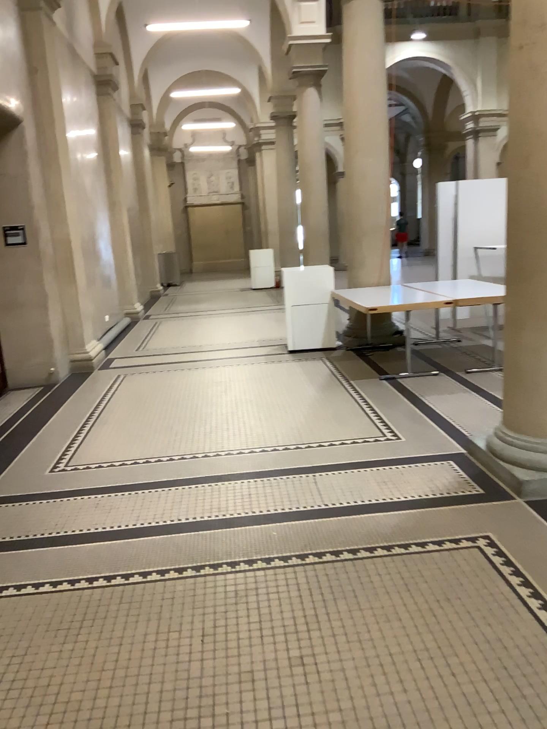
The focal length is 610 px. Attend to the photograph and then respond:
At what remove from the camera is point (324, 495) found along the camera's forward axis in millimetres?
3428

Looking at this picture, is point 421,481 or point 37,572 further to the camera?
point 421,481

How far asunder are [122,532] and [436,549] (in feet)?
5.14

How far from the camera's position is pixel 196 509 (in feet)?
11.0

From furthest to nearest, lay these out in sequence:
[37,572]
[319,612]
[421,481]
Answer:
[421,481], [37,572], [319,612]

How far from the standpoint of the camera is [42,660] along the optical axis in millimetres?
2225

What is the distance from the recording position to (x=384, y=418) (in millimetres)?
4637

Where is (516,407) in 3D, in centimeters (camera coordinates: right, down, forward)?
(137, 29, 343)

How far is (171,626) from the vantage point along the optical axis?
2379mm

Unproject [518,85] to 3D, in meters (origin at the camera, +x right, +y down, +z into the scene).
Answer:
(1.26, -1.39, 3.11)

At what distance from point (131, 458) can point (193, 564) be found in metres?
1.54

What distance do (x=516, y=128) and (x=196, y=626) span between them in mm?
2831

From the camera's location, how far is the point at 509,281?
3330 millimetres

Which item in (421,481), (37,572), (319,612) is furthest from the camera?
(421,481)

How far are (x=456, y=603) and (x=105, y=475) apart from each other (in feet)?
7.78

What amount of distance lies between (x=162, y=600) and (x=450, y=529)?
4.58 feet

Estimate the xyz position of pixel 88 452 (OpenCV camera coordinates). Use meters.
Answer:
(-1.31, 0.69, 4.33)

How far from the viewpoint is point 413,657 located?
2109 millimetres

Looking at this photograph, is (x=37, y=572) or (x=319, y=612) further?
(x=37, y=572)

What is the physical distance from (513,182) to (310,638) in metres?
2.41

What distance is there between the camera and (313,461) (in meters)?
3.94

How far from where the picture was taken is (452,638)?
7.19ft
